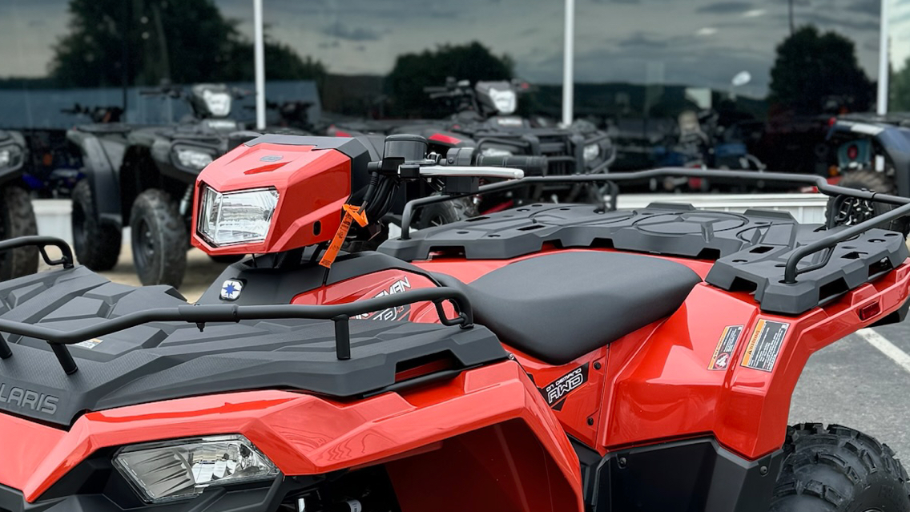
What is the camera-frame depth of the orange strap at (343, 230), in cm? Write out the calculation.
Opposite edges: (356, 204), (329, 268)
Physical size parallel to the image plane: about 13.3 cm
Size in the image = sqrt((356 - 329)^2 + (268 - 204)^2) = 69 px
Focal length: about 1400 px
Depth = focal length * physical size / size in the image = 1400 * 13.3 / 69 = 269.9 cm
